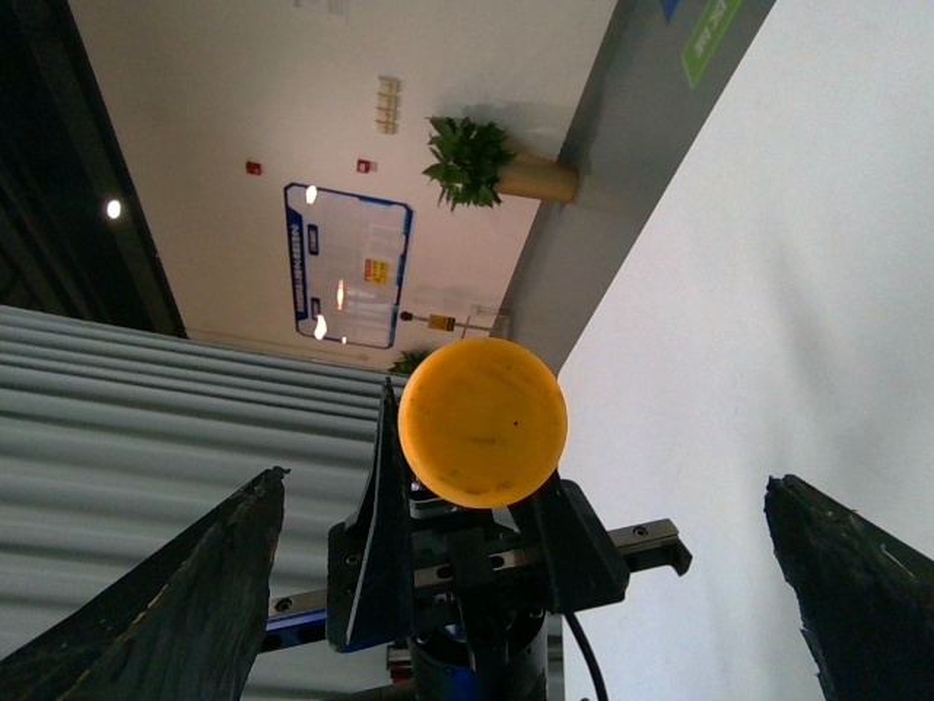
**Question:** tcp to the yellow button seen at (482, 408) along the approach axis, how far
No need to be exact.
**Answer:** 3 centimetres

